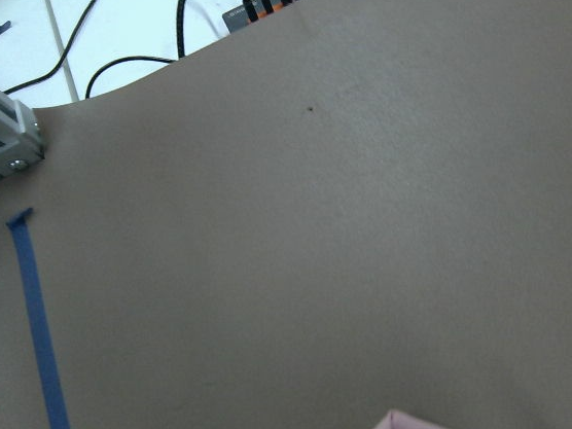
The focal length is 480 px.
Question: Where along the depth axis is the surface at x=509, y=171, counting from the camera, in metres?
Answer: 0.242 metres.

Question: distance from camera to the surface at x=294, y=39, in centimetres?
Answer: 30.0 centimetres.

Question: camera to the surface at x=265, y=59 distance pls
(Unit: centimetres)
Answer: 29.9 centimetres.

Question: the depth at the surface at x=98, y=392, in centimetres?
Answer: 24.4 centimetres.

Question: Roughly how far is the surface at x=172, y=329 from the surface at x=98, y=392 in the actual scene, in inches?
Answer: 1.9 inches.

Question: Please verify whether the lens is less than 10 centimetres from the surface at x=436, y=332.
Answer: No.

